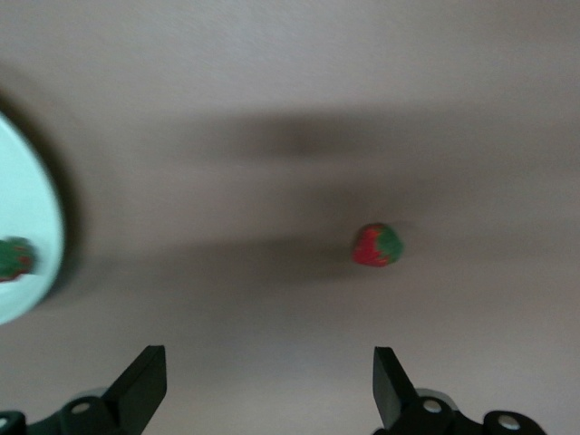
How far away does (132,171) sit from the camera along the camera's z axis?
0.248 metres

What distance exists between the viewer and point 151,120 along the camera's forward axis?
0.774 feet

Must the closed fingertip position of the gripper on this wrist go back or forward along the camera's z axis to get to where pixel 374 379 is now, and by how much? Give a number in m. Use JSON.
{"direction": "back", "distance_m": 0.018}

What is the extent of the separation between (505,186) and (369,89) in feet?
0.416

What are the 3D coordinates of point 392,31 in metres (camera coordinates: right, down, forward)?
(0.063, -0.120, 0.219)

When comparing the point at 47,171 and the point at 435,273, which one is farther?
the point at 435,273

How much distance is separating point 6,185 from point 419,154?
0.290 m

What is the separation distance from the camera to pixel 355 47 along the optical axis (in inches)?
8.76

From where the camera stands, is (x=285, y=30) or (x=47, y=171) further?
(x=47, y=171)

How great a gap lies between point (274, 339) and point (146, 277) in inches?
4.72

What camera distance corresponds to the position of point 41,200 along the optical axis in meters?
0.242

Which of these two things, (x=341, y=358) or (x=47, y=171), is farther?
(x=341, y=358)

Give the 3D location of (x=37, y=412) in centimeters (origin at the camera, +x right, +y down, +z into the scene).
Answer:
(-24.4, 18.3, 33.3)

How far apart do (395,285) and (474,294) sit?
0.070 metres

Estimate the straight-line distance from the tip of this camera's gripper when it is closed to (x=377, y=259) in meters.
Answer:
0.121

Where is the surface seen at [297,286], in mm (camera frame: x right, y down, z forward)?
(4, 53, 288)

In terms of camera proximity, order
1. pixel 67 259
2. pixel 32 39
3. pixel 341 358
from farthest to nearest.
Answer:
pixel 341 358
pixel 67 259
pixel 32 39

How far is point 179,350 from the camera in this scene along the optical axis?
1.015 feet

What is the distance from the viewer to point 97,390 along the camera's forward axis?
0.323 m

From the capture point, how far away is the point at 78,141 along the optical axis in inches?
9.42

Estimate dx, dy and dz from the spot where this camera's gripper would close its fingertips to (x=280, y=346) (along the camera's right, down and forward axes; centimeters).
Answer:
(-0.1, 4.9, 14.7)

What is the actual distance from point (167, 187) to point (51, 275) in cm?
10.3

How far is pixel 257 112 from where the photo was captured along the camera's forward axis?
0.774 ft

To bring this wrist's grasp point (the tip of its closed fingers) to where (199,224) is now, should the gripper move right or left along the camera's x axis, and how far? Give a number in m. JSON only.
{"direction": "left", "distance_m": 0.060}

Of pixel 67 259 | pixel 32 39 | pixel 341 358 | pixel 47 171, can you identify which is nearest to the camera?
pixel 32 39

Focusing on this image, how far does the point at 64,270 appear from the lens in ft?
0.905

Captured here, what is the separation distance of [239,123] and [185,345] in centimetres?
19.8
